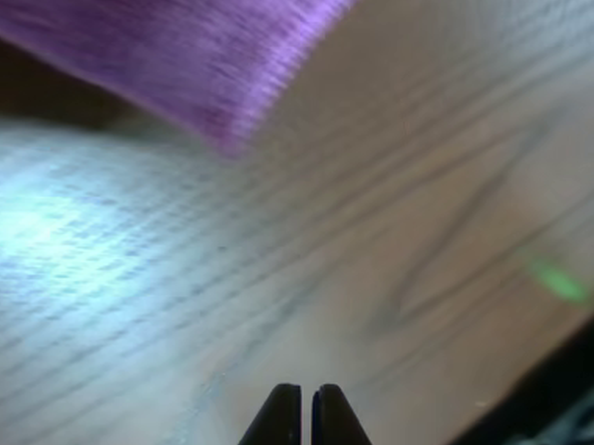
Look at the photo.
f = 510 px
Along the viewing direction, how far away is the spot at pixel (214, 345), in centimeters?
15.4 centimeters

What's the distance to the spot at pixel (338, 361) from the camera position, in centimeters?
19.2 centimeters

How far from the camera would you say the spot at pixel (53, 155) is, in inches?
4.1 inches

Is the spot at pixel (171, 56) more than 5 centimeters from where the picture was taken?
Yes

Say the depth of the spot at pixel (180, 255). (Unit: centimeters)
13.1 centimeters

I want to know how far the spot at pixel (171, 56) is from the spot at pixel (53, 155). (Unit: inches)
1.3 inches

